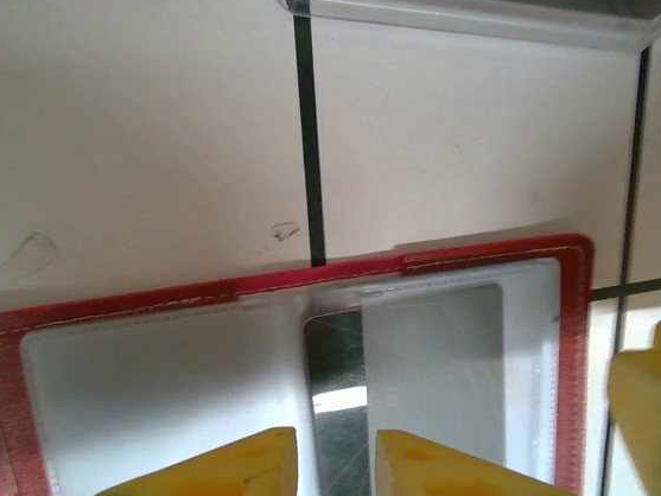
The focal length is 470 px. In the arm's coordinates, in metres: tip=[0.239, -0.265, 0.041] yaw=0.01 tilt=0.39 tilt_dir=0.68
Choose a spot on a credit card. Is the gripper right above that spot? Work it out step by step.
Credit card: pixel (334, 361)
Where the gripper would land: (303, 396)
Gap right in the picture: about 0.008 m
Gap up in the picture: about 0.008 m
Picture right, in the arm's axes = (cos(yaw), sin(yaw)) = (cos(0.01), sin(0.01)) = (1.000, 0.010)
Picture up, in the arm's axes = (-sin(yaw), cos(yaw)) = (-0.010, 1.000)
Move = gap right * picture right + gap up * picture up = 0.008 * (1.000, 0.010) + 0.008 * (-0.010, 1.000) = (0.008, 0.008) m
Target = tip + move = (0.239, -0.265) + (0.008, 0.008) = (0.247, -0.257) m
Distance to move = sqrt(0.008^2 + 0.008^2) = 0.011 m
Lined up (within 0.02 m)? 0.011 < 0.02, so yes
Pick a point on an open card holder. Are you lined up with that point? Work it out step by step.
Open card holder: pixel (485, 249)
Where the gripper would land: (303, 396)
Gap right in the picture: about 0.054 m
Gap up in the picture: about 0.033 m
Picture right, in the arm's axes = (cos(yaw), sin(yaw)) = (cos(0.01), sin(0.01)) = (1.000, 0.010)
Picture up, in the arm's axes = (-sin(yaw), cos(yaw)) = (-0.010, 1.000)
Move = gap right * picture right + gap up * picture up = 0.054 * (1.000, 0.010) + 0.033 * (-0.010, 1.000) = (0.054, 0.034) m
Target = tip + move = (0.239, -0.265) + (0.054, 0.034) = (0.293, -0.231) m
Distance to move = sqrt(0.054^2 + 0.034^2) = 0.064 m
Lined up (within 0.02 m)? 0.064 >= 0.02, so no
